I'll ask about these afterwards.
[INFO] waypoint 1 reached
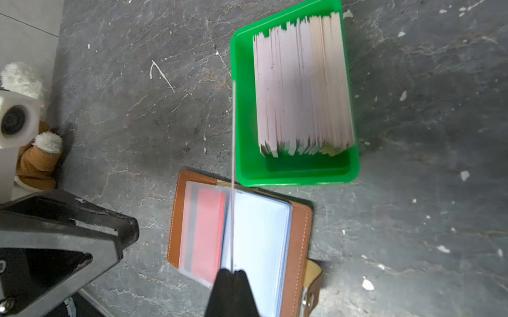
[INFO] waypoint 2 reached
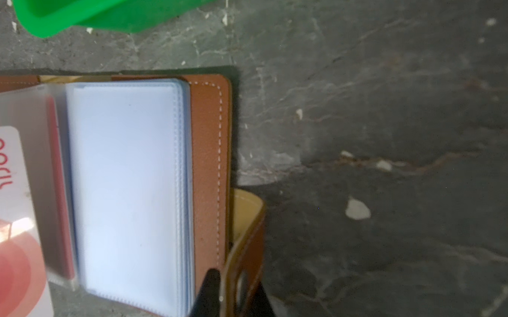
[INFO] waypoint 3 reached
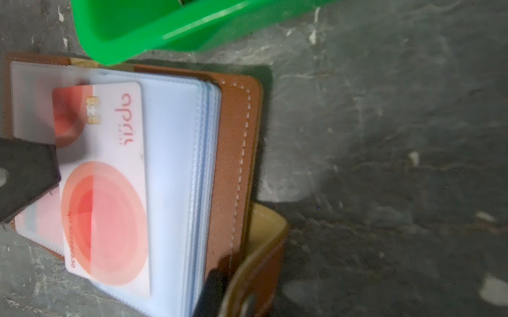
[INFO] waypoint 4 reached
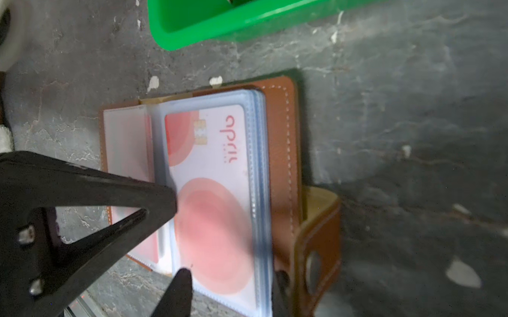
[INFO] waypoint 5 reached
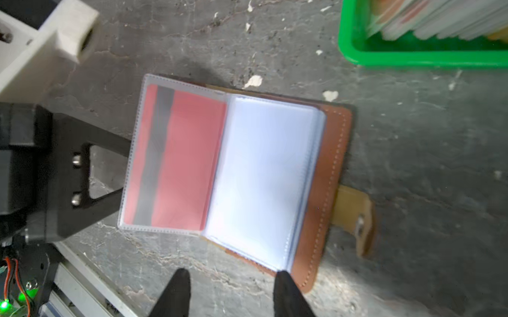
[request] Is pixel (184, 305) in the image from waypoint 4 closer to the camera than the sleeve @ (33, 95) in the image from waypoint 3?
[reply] Yes
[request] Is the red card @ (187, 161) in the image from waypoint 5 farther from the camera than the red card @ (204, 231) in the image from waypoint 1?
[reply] No
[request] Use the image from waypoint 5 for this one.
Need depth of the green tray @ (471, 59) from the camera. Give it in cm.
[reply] 10.1 centimetres
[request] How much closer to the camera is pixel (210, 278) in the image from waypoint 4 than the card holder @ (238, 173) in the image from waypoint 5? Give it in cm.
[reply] 4.0 centimetres
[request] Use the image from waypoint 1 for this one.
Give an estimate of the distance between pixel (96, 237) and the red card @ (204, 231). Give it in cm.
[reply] 12.8 centimetres
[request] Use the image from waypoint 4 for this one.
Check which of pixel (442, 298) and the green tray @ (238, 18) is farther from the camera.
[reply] Pixel (442, 298)
